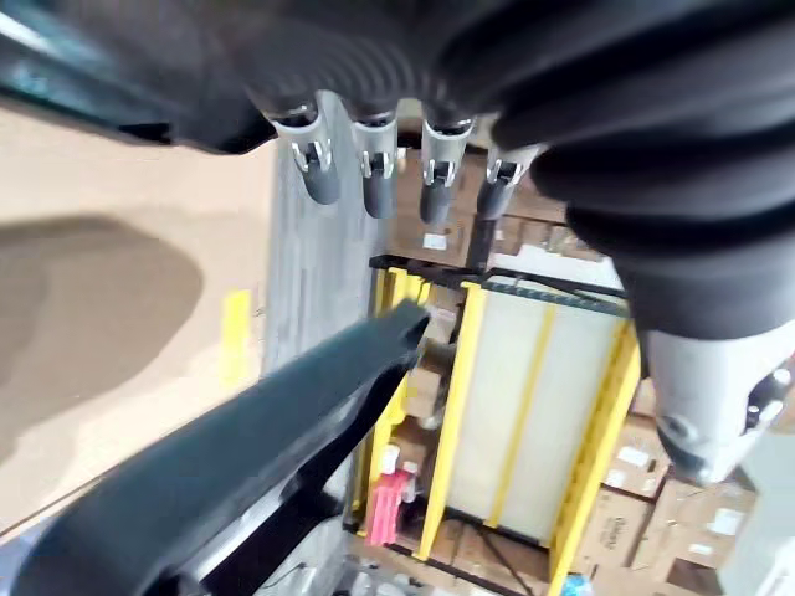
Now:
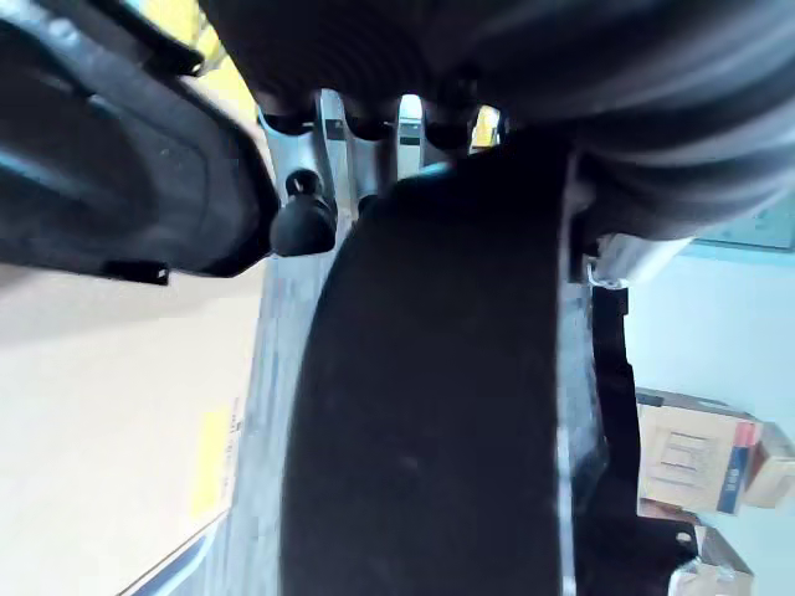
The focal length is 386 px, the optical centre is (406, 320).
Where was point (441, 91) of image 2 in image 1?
on the gripper
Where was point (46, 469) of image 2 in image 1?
[86, 291]
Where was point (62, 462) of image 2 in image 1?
[100, 288]
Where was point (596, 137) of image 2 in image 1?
on the gripper
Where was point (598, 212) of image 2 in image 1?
on the gripper
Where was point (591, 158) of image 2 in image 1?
on the gripper
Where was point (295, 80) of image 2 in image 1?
on the gripper
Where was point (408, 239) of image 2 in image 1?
moved
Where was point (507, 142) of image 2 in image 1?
on the gripper
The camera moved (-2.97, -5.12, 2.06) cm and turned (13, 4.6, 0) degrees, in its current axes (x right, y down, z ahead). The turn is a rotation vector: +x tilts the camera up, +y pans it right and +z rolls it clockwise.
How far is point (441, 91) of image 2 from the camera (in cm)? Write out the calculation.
In image 1: it moves with the camera, so can't triangulate
Depth by eye ~ 6.6 cm
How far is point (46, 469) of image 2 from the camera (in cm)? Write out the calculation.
In image 1: (86, 291)
Lens distortion: small
Corrected for the turn = (86, 291) rotated by (-13, -4.6, 0) degrees = (27, 380)
Shift in y = 380 - 469 = -89 px
Pixels from centre = 380 - 320 = 60 px
Depth = (focal length * move down - pixels from centre * move ahead) / shift = (386 * (-5.12) - 60 * 2.06) / (-89) = (-1976.32 - 123.6) / (-89) = -2099.92 / (-89) = 23.6 cm
